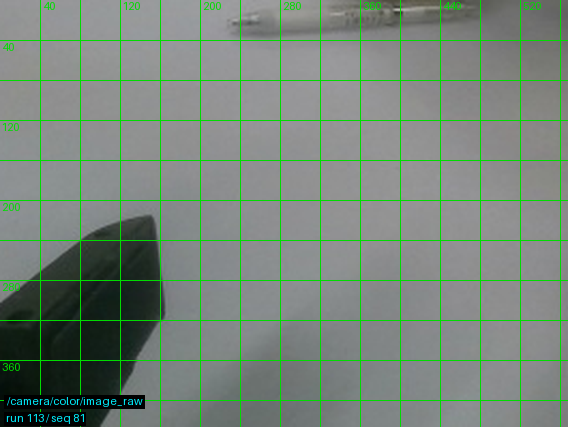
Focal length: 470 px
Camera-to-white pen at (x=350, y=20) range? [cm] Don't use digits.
Twenty-five centimetres.

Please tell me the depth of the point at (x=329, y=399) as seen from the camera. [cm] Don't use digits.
Thirteen centimetres.

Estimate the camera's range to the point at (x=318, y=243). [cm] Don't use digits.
Seventeen centimetres.

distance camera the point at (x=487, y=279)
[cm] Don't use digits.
Sixteen centimetres.

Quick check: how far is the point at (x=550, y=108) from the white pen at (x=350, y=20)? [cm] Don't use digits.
Eleven centimetres.

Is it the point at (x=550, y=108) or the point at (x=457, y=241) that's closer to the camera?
The point at (x=457, y=241).

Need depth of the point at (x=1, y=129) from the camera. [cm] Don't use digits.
Nineteen centimetres.

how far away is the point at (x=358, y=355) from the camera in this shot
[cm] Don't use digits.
Fourteen centimetres.

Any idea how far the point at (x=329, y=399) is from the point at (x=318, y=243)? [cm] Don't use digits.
Five centimetres.

